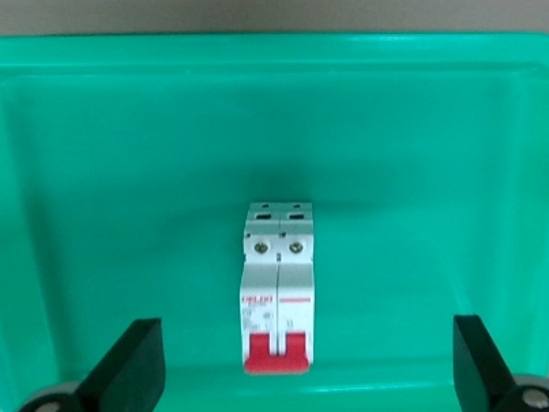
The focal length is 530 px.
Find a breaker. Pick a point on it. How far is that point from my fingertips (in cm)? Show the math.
Where the fingertips would meet: pixel (307, 329), depth ≈ 16.4 cm
Breaker: pixel (279, 287), depth ≈ 25.2 cm
Ahead = object depth − fingertip depth = 25.2 − 16.4 = 8.8 cm
Right of the fingertips ≈ -1.9 cm
Down from the fingertips ≈ 1.2 cm
Total distance = √(ahead² + right² + down²) = √(8.8² + (-1.9)² + 1.2²) = 9.1 cm
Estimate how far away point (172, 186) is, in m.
0.297
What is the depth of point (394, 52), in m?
0.256
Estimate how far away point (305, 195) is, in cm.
30.4
